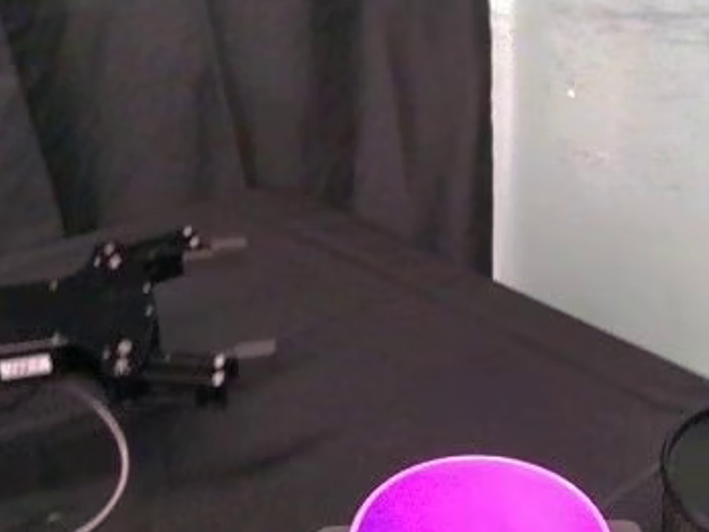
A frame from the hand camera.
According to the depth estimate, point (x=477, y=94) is nine hundred twenty-nine millimetres from the camera.
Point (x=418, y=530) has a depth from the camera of one hundred sixty-one millimetres.
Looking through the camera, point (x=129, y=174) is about eight hundred thirty-eight millimetres away.
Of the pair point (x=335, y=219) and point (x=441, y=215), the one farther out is point (x=441, y=215).
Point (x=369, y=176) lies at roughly nine hundred fifty-nine millimetres from the camera.
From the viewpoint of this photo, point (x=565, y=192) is nine hundred thirty-nine millimetres away.
